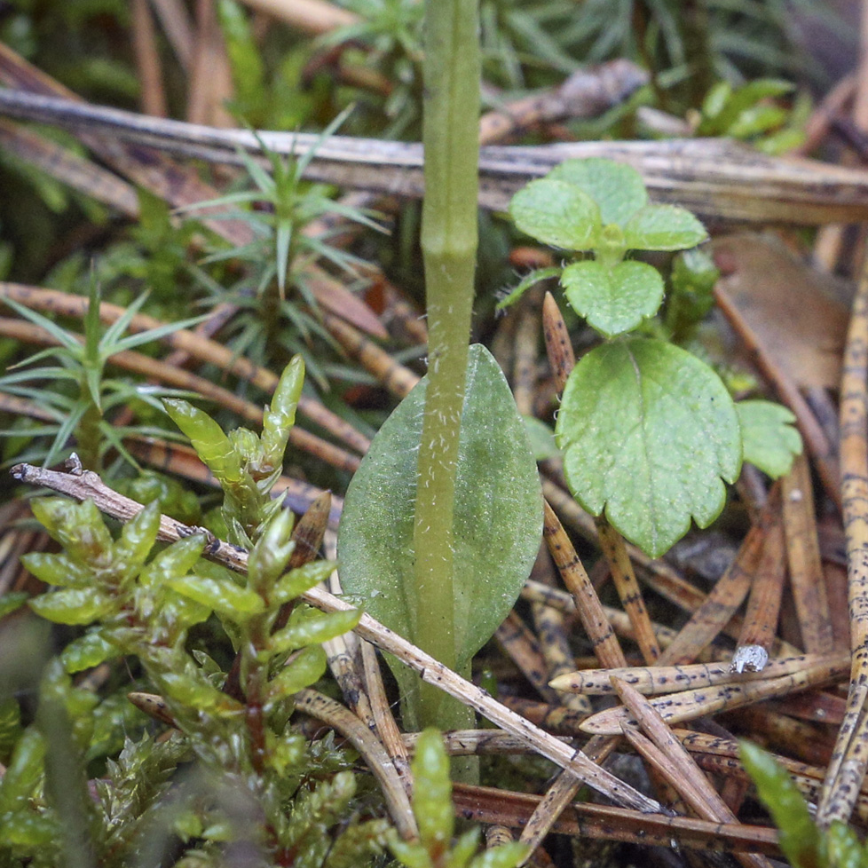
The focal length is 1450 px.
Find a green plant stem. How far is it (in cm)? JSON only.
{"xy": [444, 186], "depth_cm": 7.8}
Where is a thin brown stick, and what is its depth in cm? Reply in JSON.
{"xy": [364, 627], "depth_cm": 8.4}
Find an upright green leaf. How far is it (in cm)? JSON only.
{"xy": [476, 511], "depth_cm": 8.9}
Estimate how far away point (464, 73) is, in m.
0.075
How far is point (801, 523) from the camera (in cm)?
9.7
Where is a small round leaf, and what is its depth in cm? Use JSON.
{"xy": [650, 439], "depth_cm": 8.9}
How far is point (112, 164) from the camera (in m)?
0.114
